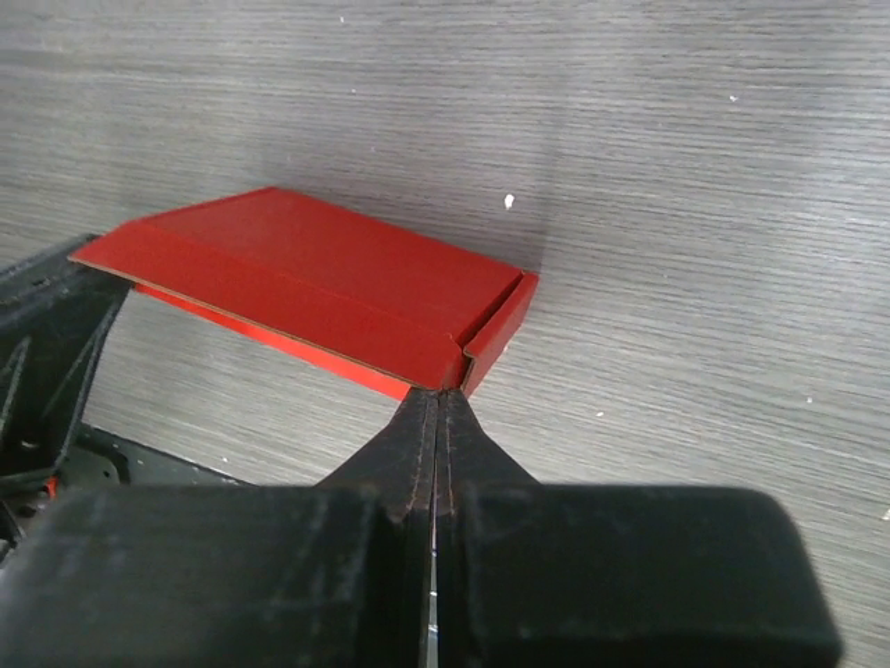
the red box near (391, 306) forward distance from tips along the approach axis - 3.2 centimetres
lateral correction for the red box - left
